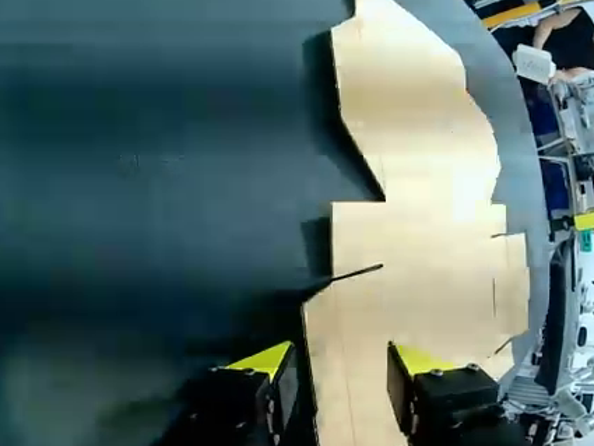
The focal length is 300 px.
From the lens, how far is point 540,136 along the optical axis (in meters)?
2.967

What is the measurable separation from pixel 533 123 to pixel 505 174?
421.4 cm

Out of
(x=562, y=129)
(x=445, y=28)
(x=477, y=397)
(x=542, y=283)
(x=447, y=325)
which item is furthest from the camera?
(x=562, y=129)

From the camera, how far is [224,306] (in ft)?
0.374

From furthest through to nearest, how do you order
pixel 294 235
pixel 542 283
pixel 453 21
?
pixel 542 283 > pixel 453 21 > pixel 294 235

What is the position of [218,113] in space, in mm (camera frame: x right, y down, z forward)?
(-35, -47, 120)

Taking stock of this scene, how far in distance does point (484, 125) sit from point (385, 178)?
228 mm

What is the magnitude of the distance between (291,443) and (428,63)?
31.0 centimetres

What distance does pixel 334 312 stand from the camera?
0.464 ft

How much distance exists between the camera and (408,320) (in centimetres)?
17.5

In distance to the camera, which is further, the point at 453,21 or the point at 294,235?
the point at 453,21

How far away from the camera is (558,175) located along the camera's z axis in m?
2.843

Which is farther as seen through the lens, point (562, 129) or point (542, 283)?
point (562, 129)

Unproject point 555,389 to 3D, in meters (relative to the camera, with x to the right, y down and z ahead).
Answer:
(1.202, 0.802, 0.826)

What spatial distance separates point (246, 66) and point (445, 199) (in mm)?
175

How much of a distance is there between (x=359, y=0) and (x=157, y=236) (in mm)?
215

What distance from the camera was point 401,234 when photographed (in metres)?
0.177

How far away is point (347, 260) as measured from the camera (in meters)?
0.150

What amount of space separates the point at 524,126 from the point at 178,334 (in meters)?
0.720

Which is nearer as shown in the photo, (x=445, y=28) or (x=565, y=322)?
(x=445, y=28)

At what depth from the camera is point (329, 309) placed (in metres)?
0.140

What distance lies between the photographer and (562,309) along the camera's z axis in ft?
2.764

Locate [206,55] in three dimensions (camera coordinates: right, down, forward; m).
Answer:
(-0.045, -0.077, 0.117)
